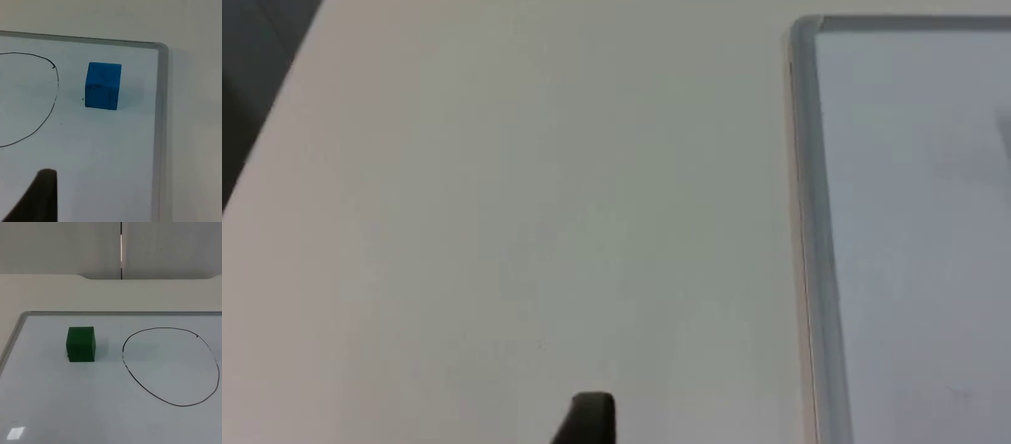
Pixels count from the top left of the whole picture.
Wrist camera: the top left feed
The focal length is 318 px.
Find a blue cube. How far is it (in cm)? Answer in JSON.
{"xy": [102, 86], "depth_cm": 44.1}
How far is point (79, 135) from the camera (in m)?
0.451
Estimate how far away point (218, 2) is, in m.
0.653
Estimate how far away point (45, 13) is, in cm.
66.8
